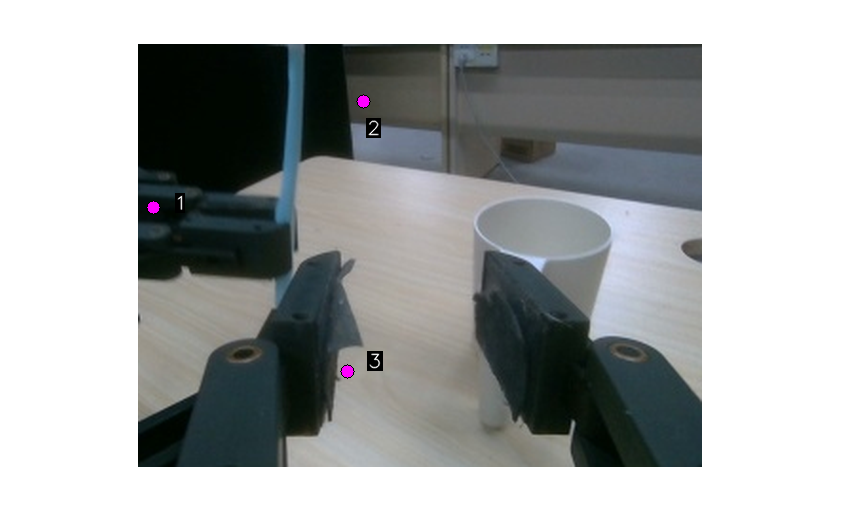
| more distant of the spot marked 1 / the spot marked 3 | the spot marked 3 |
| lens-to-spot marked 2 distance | 197.4 centimeters |
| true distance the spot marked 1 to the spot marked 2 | 195.9 centimeters |
